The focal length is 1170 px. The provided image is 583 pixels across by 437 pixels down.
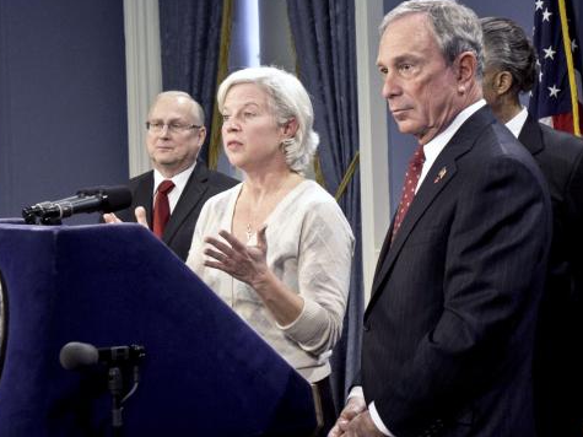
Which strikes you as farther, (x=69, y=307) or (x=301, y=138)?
(x=301, y=138)

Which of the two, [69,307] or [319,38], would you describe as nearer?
[69,307]

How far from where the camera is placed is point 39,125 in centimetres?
658

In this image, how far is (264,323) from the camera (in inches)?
98.3

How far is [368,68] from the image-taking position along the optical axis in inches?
215

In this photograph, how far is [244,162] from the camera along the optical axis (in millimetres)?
2717

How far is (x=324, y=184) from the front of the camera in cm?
578

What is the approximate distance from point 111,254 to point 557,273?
4.03ft

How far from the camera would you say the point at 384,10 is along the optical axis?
5.54 metres

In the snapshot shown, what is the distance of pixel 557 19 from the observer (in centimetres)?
452

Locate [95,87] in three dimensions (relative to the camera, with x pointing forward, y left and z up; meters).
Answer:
(6.82, 1.14, 0.76)

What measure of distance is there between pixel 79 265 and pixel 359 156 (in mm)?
3978

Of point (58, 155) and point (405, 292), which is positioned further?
point (58, 155)

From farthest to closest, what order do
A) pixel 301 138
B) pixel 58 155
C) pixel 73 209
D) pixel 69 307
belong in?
pixel 58 155 > pixel 301 138 > pixel 73 209 > pixel 69 307

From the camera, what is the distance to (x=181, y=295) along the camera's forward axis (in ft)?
5.97

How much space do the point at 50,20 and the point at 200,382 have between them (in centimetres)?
517

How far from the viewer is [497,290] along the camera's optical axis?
193 centimetres

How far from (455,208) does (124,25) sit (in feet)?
17.1

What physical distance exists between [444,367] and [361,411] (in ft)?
0.80

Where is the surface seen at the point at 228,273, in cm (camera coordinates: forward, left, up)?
(223, 12, -10)

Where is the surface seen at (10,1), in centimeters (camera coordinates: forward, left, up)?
(649, 156, 120)

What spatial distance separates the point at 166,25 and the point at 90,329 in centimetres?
524

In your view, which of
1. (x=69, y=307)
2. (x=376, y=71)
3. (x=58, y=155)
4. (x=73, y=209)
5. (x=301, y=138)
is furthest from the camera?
(x=58, y=155)
